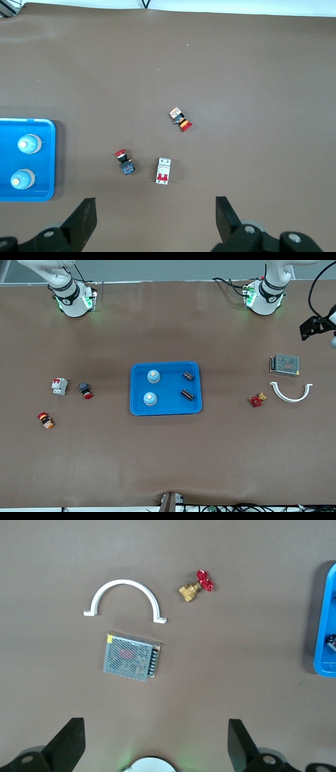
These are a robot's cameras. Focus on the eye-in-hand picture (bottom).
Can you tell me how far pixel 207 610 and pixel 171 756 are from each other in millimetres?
437

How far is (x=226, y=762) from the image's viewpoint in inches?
27.51

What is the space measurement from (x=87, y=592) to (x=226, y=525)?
1.170 ft

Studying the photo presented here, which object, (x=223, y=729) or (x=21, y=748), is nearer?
(x=223, y=729)

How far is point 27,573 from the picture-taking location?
598 millimetres

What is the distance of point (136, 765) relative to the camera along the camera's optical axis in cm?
71.3

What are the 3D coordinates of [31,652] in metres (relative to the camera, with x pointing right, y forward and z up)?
(-0.369, 0.662, -0.019)

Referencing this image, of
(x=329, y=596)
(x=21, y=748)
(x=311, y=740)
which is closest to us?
(x=329, y=596)

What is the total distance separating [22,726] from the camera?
2.427 ft

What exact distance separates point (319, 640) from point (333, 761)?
36.8 centimetres

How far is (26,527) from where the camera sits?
564 millimetres

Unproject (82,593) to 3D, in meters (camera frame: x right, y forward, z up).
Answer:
(-0.210, 0.597, 0.130)

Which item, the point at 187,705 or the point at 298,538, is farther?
the point at 187,705

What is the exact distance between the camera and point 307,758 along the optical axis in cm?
66.6

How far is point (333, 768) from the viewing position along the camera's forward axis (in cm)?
9.5

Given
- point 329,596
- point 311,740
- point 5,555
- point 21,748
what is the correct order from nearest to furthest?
point 329,596, point 5,555, point 311,740, point 21,748

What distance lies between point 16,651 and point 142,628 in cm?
36.0

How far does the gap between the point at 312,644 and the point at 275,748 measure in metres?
0.30

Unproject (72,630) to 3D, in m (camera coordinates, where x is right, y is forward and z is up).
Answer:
(-0.248, 0.630, 0.039)

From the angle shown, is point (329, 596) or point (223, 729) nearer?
point (329, 596)

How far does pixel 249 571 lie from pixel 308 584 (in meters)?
0.13

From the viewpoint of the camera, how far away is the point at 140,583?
0.57 metres

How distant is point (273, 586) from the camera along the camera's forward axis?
543 millimetres
